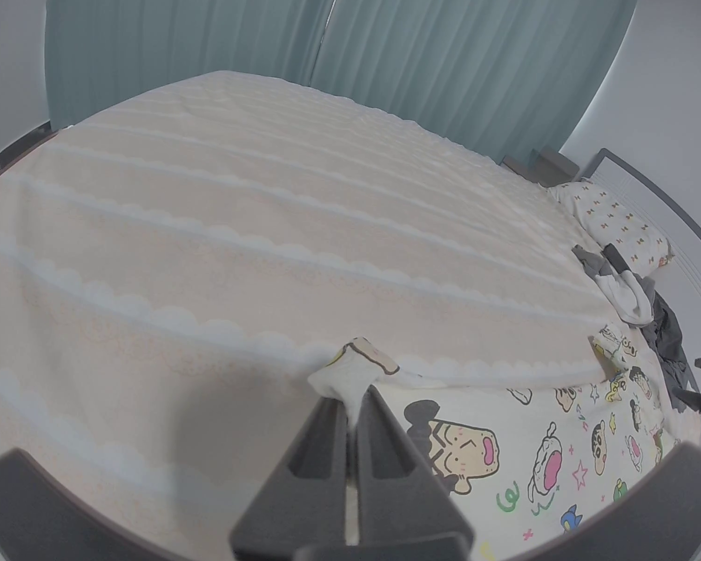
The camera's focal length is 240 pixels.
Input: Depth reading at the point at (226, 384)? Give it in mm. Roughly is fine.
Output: 109 mm
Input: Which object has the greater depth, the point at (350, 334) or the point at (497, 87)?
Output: The point at (497, 87)
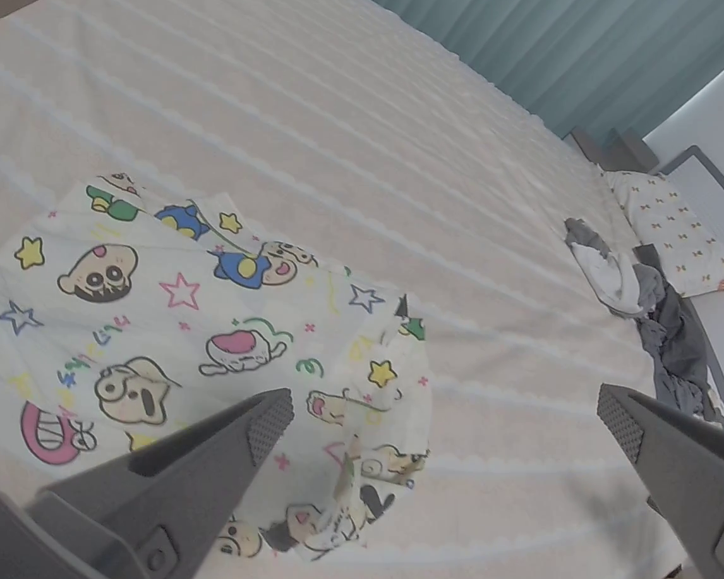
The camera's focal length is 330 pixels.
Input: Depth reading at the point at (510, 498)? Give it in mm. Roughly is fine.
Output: 279 mm
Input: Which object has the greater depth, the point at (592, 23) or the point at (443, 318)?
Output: The point at (592, 23)
